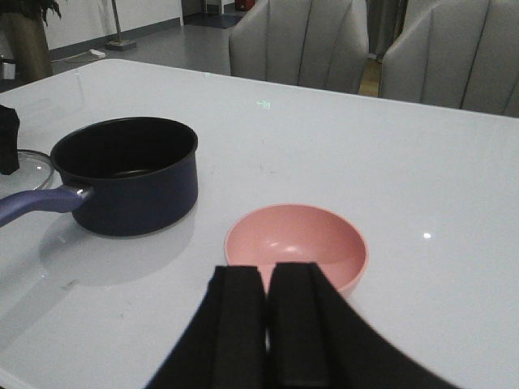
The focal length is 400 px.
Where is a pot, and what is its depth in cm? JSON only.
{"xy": [126, 169], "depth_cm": 58.0}
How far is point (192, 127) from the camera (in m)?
0.742
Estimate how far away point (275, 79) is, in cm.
144.1
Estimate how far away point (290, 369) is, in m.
0.073
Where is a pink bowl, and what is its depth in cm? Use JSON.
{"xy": [284, 232], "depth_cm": 43.8}
